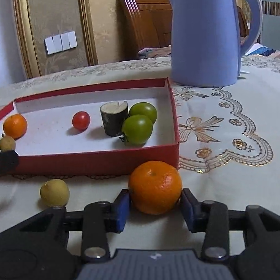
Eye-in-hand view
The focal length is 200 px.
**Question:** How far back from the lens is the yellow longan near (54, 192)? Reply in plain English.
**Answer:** It's 16.3 cm away.

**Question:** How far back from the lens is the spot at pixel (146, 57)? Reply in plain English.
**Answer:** It's 110.9 cm away.

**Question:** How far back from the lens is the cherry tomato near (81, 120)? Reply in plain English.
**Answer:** It's 27.0 cm away.

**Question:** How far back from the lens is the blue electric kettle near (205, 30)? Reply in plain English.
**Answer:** It's 33.2 cm away.

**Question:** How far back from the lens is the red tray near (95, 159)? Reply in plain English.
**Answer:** It's 18.6 cm away.

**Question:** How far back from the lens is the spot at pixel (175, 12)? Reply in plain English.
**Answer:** It's 35.7 cm away.

